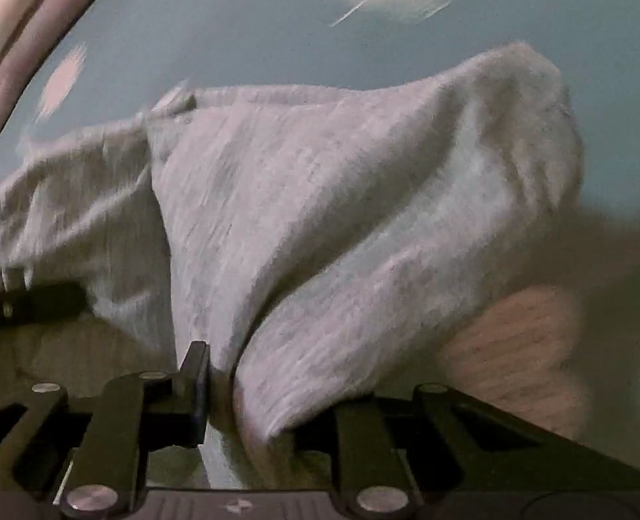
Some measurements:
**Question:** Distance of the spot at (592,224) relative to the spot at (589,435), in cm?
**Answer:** 10.4cm

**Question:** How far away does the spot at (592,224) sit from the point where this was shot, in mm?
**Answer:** 225mm

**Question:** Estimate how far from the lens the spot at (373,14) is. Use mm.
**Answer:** 352mm

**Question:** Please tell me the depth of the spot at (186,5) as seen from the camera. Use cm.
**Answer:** 54.1cm

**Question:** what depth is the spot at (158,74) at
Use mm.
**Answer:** 529mm

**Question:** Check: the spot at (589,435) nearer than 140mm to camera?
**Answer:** no

